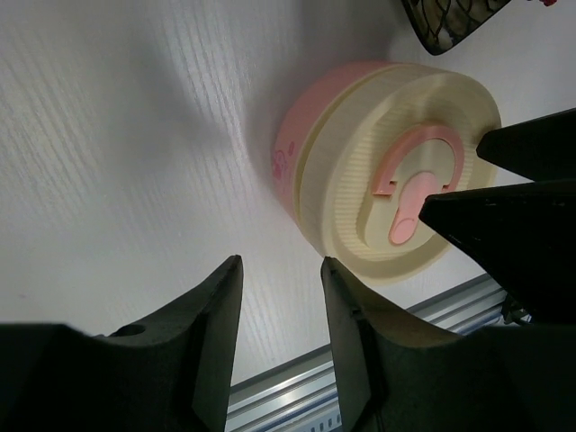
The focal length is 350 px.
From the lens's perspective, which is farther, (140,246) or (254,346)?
(254,346)

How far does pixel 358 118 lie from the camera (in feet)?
0.50

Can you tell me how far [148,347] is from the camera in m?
0.04

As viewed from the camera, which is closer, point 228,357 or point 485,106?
point 228,357

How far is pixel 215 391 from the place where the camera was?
8.6 centimetres

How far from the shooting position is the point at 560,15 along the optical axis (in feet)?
0.82

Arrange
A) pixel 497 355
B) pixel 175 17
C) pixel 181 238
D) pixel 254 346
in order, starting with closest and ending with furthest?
pixel 497 355
pixel 175 17
pixel 181 238
pixel 254 346

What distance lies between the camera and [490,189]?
126 millimetres

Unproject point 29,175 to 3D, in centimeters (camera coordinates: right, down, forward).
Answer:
(-12.4, -2.1, 16.5)

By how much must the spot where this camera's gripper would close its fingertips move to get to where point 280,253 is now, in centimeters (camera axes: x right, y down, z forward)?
(-0.5, 0.5, 10.2)

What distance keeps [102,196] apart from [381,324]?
16.3 centimetres

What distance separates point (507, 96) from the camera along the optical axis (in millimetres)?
267

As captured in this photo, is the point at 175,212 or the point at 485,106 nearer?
the point at 485,106

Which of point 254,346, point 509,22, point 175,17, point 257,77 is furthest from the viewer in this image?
point 254,346

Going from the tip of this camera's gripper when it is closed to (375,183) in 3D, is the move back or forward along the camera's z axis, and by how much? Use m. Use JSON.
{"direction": "forward", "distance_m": 0.019}

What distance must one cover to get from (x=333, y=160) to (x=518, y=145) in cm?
9.8

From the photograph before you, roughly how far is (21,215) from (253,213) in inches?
4.82

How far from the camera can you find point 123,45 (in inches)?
6.13

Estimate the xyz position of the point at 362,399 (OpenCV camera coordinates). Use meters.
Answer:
(0.015, 0.038, 0.073)

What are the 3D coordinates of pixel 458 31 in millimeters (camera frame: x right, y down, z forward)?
(94, -104, 192)

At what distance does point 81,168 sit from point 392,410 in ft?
0.57

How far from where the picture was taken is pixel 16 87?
14.8 centimetres

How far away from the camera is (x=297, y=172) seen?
174 millimetres

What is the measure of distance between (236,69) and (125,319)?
0.17 m

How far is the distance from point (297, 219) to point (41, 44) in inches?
5.36

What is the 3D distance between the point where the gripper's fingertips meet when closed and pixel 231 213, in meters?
0.08

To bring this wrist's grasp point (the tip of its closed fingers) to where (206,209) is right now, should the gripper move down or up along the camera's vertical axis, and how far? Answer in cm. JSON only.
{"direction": "up", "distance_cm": 2.5}
